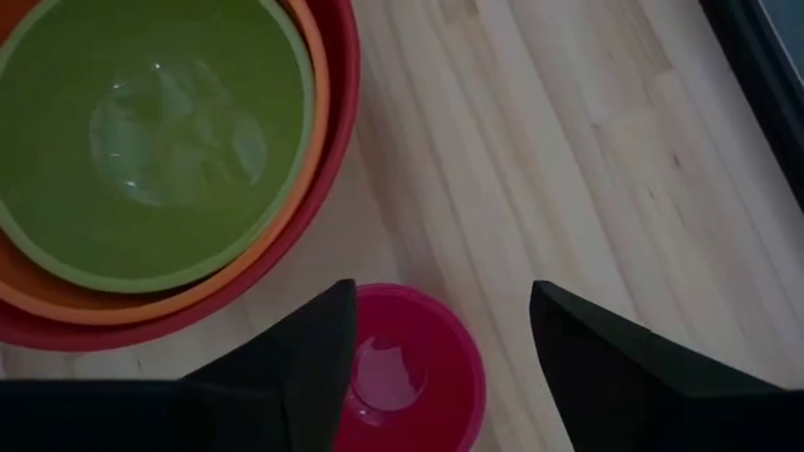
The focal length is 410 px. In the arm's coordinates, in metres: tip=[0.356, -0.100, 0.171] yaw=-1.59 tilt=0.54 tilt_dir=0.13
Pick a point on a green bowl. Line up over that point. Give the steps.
Green bowl: at (157, 93)
Spot straight below the gripper: (441, 298)
Offset right in the image: about -0.188 m
Offset up in the image: about 0.135 m
Image right, in the arm's axes = (cos(yaw), sin(yaw)) = (cos(-1.59), sin(-1.59)) = (-0.019, -1.000)
Image up, in the arm's axes = (-sin(yaw), cos(yaw)) = (1.000, -0.019)
Move = offset right * image right + offset up * image up = -0.188 * (-0.019, -1.000) + 0.135 * (1.000, -0.019) = (0.139, 0.185) m
Target = tip + move = (0.356, -0.100) + (0.139, 0.185) = (0.495, 0.085) m
Distance to move = sqrt(0.139^2 + 0.185^2) = 0.231 m
Lined up to begin with (within 0.02 m)? 0.231 >= 0.02, so no
